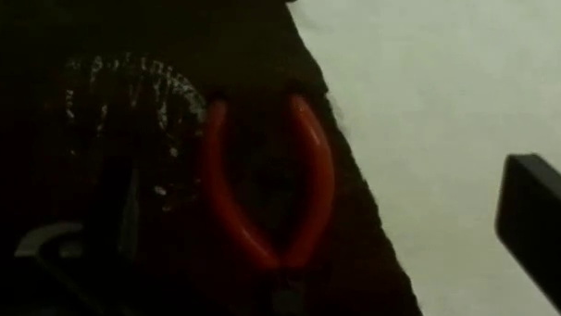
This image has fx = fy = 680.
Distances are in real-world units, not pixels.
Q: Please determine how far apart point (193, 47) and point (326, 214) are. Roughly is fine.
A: ~8 cm.
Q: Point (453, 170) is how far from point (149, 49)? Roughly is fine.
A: ~12 cm.
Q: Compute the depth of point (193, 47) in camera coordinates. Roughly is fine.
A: ~23 cm.
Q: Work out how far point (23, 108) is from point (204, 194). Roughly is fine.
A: ~8 cm.
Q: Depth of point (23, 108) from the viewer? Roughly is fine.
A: ~25 cm.
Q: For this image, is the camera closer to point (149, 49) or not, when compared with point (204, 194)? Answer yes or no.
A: Yes.
